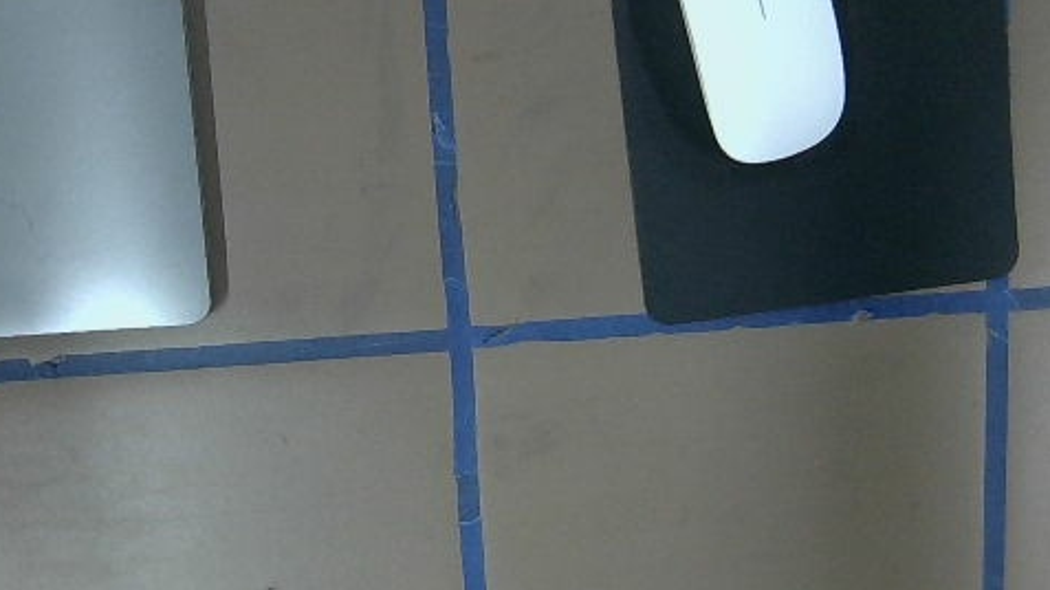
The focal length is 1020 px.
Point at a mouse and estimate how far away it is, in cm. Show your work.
Position in the image: (756, 18)
Edges: (690, 38), (833, 2)
Size in pixels = √((833 − 690)² + (38 − 2)²) = 147 px
Actual size ≈ 5.9 cm
Distance = focal length × actual size ÷ size in pixels = 1020 × 5.9 ÷ 147 = 40.9 cm
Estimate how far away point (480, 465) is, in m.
0.459
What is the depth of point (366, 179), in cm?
44.0
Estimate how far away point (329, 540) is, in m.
0.464
